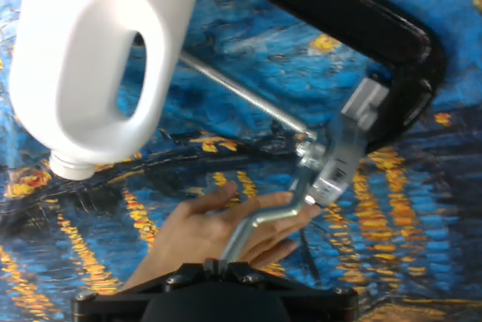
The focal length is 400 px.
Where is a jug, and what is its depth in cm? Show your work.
Pixel: (78, 34)
Edges: (9, 89), (167, 89)
Size in pixels = 167 - 9 = 158 px
Physical size ≈ 12.4 cm
Distance = focal length · physical size / size in pixels = 400 · 12.4 / 158 = 31.4 cm
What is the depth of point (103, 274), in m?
0.56
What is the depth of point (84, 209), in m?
0.52
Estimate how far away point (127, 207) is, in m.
0.50
